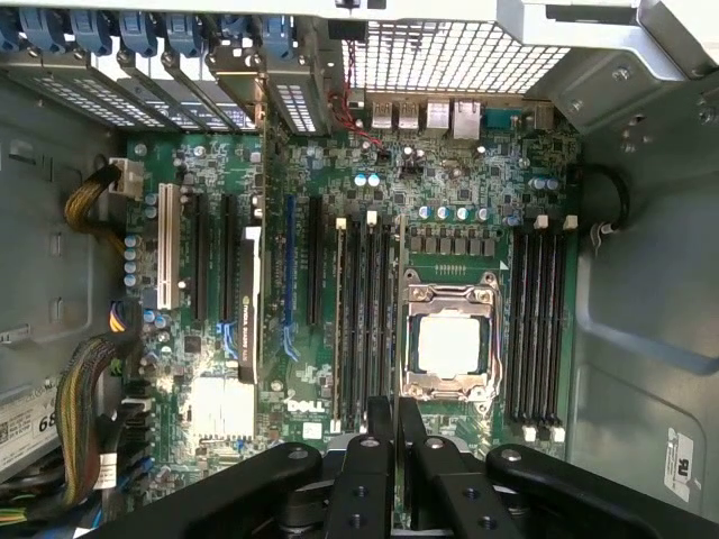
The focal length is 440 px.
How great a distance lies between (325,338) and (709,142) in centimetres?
24.1

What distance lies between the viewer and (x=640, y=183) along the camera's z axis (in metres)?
0.246

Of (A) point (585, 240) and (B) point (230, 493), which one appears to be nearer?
(B) point (230, 493)

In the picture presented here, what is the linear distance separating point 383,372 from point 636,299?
0.164 metres

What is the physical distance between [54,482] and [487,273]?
304 mm

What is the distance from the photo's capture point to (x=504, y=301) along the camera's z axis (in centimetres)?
31.6

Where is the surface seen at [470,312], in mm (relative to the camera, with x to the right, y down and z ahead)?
(78, 27, 311)

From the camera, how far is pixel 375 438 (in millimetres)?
113

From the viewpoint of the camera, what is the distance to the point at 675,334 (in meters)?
0.215

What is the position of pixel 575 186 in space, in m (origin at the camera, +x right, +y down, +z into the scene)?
(0.154, -0.062, 0.312)

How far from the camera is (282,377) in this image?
319 millimetres

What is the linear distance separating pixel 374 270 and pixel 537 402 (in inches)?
5.94

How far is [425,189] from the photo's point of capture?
312mm

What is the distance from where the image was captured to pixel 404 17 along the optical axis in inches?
6.28

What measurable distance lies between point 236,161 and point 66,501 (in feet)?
0.765

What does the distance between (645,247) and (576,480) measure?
19.9 cm

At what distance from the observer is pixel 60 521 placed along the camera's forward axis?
0.865 ft

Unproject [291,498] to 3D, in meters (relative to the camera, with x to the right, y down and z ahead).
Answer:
(-0.014, 0.048, 0.094)

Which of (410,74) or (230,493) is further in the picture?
(410,74)

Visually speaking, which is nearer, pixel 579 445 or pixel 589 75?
pixel 589 75

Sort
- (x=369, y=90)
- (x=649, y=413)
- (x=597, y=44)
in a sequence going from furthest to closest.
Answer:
(x=369, y=90)
(x=649, y=413)
(x=597, y=44)

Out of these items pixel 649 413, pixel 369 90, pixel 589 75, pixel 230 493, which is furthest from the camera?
pixel 369 90

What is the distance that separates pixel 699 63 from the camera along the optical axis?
0.170m
